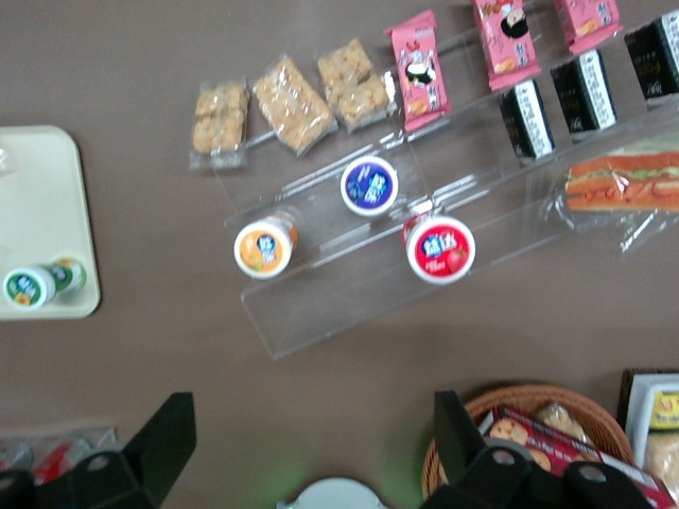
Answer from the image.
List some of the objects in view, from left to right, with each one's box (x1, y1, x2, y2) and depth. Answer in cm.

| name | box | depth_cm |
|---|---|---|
| white tray | [0, 126, 100, 320] | 57.0 |
| green lidded candy bottle | [3, 258, 86, 311] | 50.3 |
| wrapped beige snack bar | [191, 81, 249, 169] | 50.1 |
| clear acrylic display rack | [216, 2, 679, 358] | 57.7 |
| wrapped beige snack bar | [254, 56, 337, 156] | 49.7 |
| wrapped beige snack bar | [317, 39, 393, 131] | 48.8 |
| pink snack packet | [385, 10, 451, 131] | 46.8 |
| brown wicker basket | [422, 385, 633, 499] | 55.9 |
| pink snack packet | [472, 0, 541, 91] | 45.6 |
| red cookie box | [480, 405, 675, 509] | 51.8 |
| black snack package | [499, 80, 554, 160] | 39.2 |
| wrapped beige snack bar | [537, 402, 592, 444] | 55.9 |
| black snack package | [551, 50, 616, 138] | 38.8 |
| white tray | [625, 373, 679, 468] | 56.6 |

